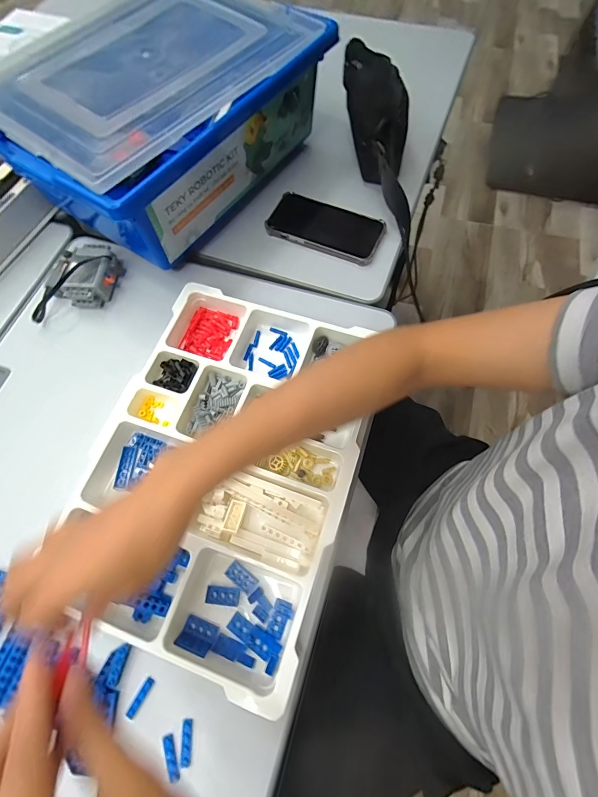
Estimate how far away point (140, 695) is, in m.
0.316
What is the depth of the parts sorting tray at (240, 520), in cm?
38.0
